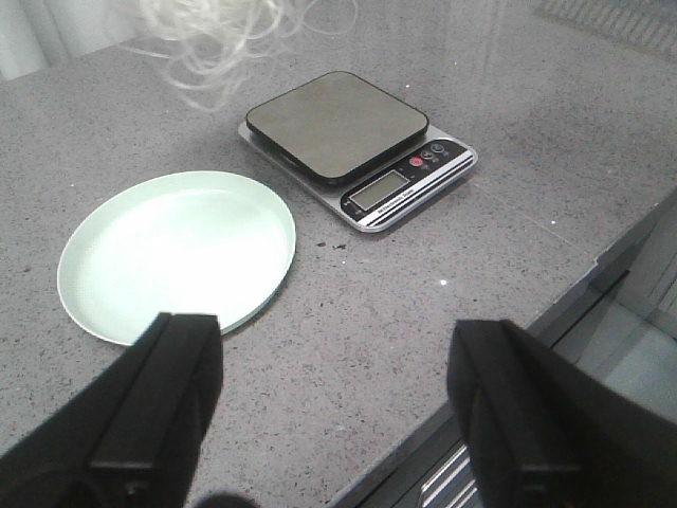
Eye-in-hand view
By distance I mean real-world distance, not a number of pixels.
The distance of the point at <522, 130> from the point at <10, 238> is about 49.3cm.
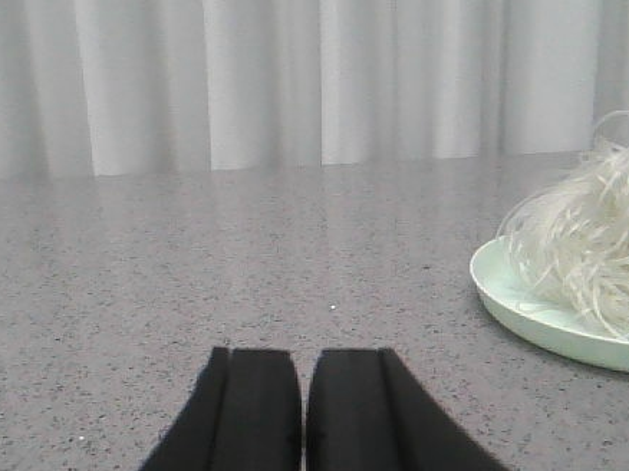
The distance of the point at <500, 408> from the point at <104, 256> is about 33.0cm.
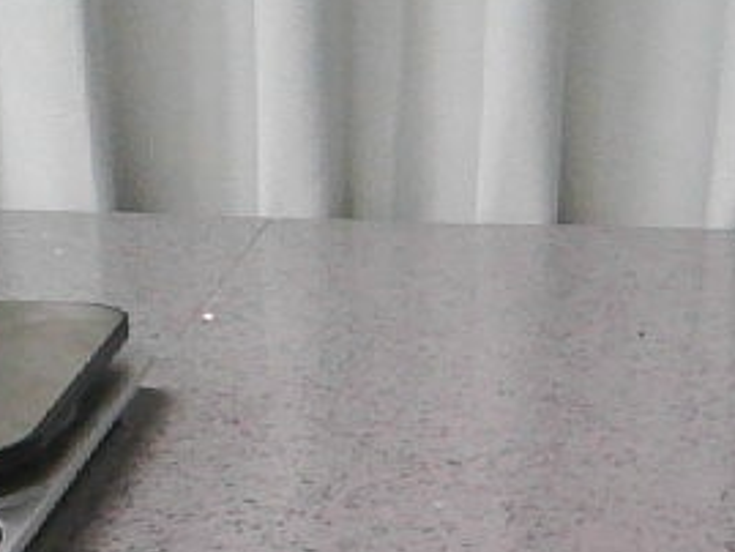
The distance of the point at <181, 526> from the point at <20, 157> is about 47.3cm.
